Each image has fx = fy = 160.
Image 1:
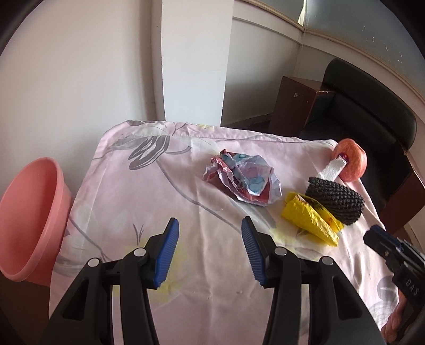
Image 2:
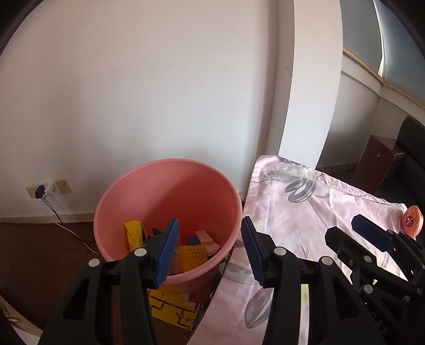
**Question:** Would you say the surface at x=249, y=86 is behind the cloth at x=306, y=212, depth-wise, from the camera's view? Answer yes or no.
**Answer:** yes

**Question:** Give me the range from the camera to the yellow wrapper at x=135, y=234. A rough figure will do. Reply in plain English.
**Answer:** 27 centimetres.

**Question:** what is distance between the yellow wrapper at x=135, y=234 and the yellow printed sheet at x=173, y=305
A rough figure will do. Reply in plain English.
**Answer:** I'd say 20 centimetres.

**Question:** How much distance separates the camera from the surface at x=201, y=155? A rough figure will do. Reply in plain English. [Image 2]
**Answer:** It's about 68 centimetres away.

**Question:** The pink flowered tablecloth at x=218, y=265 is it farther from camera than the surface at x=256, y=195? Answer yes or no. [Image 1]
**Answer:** no

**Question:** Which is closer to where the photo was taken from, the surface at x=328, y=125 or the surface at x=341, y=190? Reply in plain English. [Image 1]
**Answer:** Looks like the surface at x=341, y=190.

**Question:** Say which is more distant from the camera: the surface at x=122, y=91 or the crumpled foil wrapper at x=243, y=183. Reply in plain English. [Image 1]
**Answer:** Looks like the surface at x=122, y=91.

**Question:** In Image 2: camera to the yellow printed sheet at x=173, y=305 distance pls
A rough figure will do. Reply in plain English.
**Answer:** 29 centimetres, roughly.

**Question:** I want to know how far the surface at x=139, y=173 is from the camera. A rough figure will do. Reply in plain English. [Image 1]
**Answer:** The depth is 22 centimetres.

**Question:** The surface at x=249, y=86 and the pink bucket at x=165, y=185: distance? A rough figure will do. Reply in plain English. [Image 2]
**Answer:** It comes to 47 centimetres.

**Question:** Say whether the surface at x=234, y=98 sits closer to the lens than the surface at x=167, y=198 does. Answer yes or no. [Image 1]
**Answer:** no

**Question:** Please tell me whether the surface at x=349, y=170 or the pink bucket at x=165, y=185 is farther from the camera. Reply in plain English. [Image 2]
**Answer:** The surface at x=349, y=170 lies farther out.

